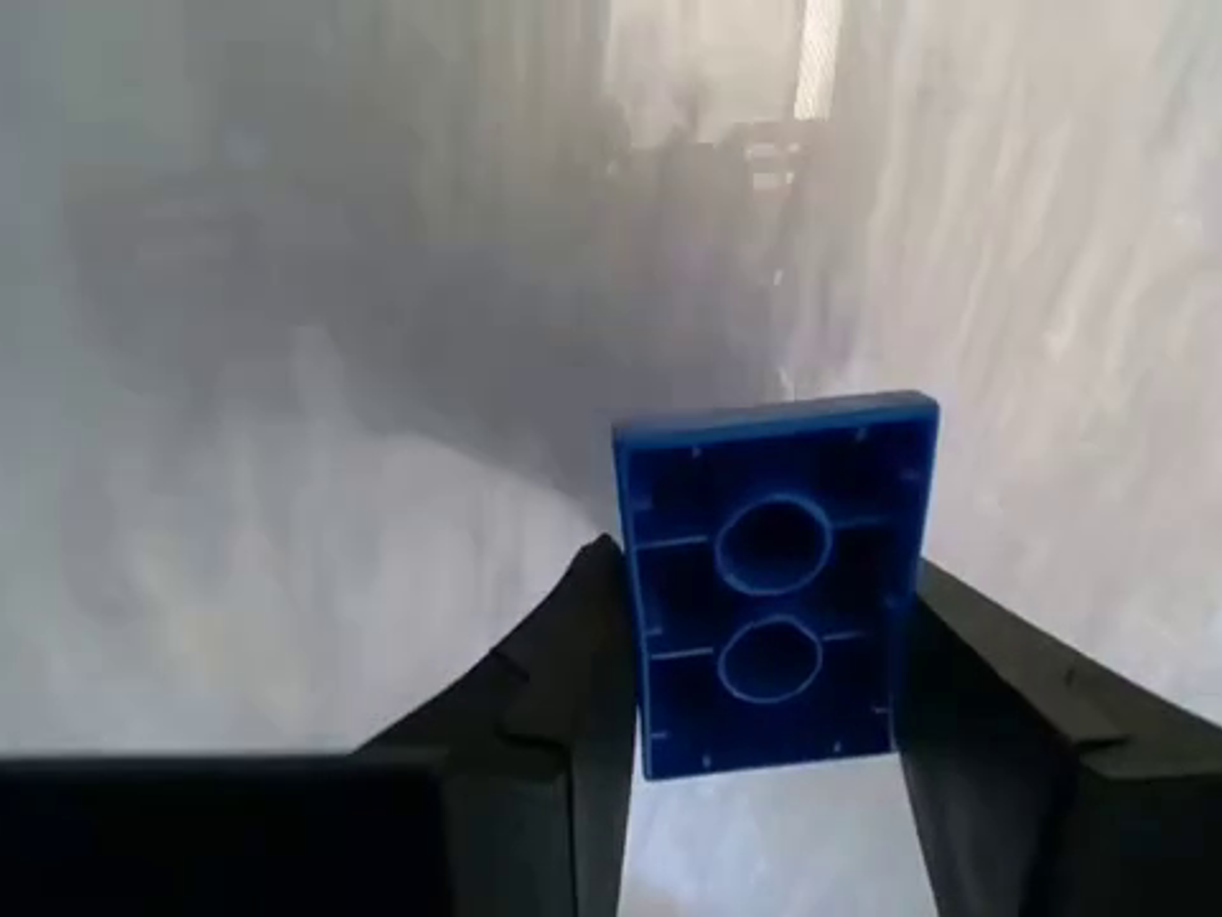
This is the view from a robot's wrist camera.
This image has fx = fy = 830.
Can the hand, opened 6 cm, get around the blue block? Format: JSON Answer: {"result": true}
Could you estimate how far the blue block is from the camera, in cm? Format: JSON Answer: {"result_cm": 8.3}
